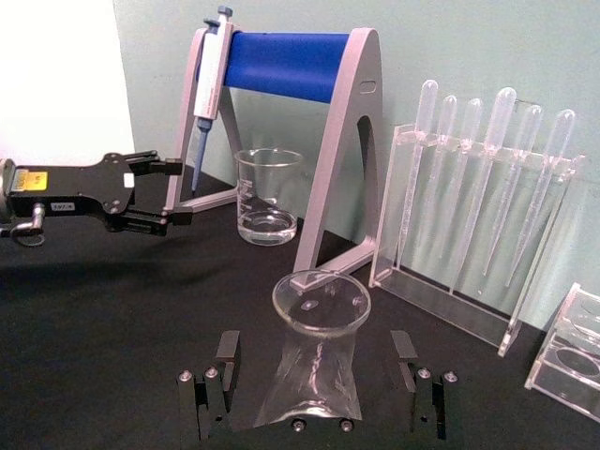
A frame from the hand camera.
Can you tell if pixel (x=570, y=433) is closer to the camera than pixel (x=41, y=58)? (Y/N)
Y

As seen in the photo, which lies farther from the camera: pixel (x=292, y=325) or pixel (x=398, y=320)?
Pixel (x=398, y=320)

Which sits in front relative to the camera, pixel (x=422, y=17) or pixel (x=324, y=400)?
Pixel (x=324, y=400)

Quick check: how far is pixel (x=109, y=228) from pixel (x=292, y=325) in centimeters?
Around 25.0cm

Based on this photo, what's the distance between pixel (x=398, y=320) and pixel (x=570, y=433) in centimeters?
Around 15.9cm

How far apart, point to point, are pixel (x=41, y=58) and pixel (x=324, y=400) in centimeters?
Around 102.9cm

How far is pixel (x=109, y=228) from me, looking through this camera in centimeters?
Around 33.6cm

